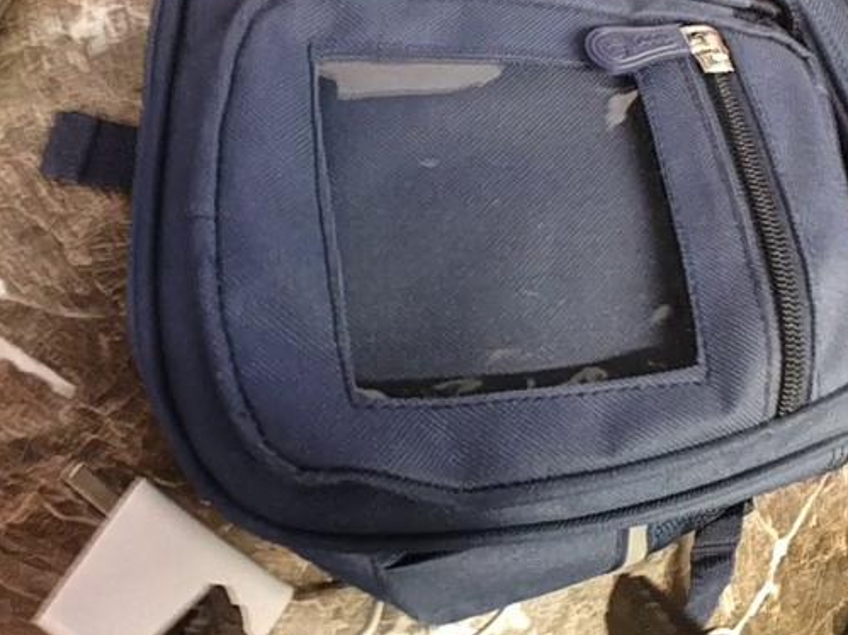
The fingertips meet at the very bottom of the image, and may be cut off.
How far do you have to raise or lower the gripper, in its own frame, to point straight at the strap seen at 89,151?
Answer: up 2.6 inches
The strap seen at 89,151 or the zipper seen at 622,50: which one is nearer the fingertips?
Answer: the zipper
